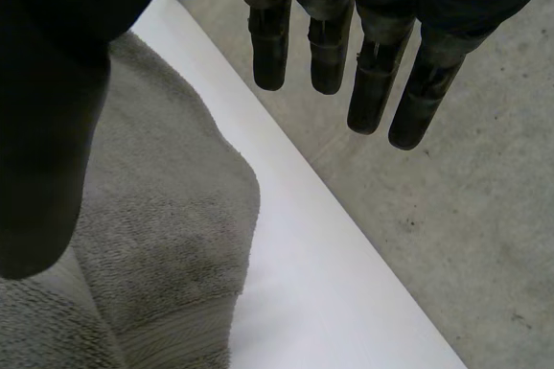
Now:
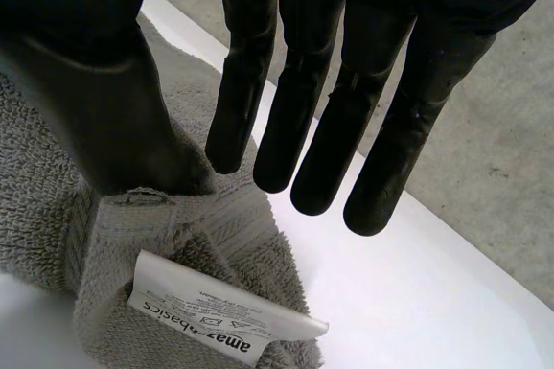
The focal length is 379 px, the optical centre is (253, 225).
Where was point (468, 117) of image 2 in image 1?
[498, 257]
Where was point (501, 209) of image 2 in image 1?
[519, 359]
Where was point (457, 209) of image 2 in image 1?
[472, 345]
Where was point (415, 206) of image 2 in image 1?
[427, 327]
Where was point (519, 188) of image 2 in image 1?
[542, 343]
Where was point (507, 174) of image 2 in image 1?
[530, 325]
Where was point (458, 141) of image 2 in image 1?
[484, 278]
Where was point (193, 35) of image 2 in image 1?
[258, 123]
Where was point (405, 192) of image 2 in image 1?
[422, 312]
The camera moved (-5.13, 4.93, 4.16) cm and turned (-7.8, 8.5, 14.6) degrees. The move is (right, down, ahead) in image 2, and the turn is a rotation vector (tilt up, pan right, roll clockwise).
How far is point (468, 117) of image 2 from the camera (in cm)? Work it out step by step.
Match in image 1: (498, 257)
Lens distortion: small
Without the rotation = (498, 257) rotated by (7.8, -8.5, -14.6) degrees = (421, 154)
Shift in x = 421 - 468 = -47 px
Pixels from centre = 421 - 253 = 168 px
Depth = (focal length · move right - pixels from centre · move ahead) / shift = (379 · (-5.13) - 168 · 4.16) / (-47) = (-1944.27 - 698.88) / (-47) = -2643.15 / (-47) = 56.2 cm
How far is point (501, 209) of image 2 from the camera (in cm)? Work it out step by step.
Match in image 1: (519, 359)
Lens distortion: small
Without the rotation = (519, 359) rotated by (7.8, -8.5, -14.6) degrees = (453, 239)
Shift in x = 453 - 501 = -48 px
Pixels from centre = 453 - 253 = 200 px
Depth = (focal length · move right - pixels from centre · move ahead) / shift = (379 · (-5.13) - 200 · 4.16) / (-48) = (-1944.27 - 832) / (-48) = -2776.27 / (-48) = 57.8 cm
